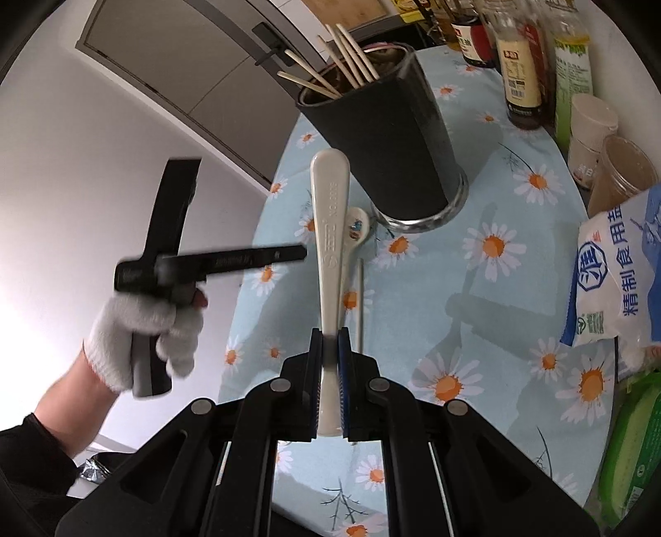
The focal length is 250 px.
the thin grey stick at (360,305) depth value: 25.7 centimeters.
est. distance the surface at (448,175) to the white spoon at (330,231): 16.8 centimeters.
nearer item, the holder at (396,140) vs the white spoon at (330,231): The white spoon.
depth of the surface at (448,175): 20.6 centimeters.
direct distance the surface at (240,334)–the holder at (396,140): 31.4 centimeters.
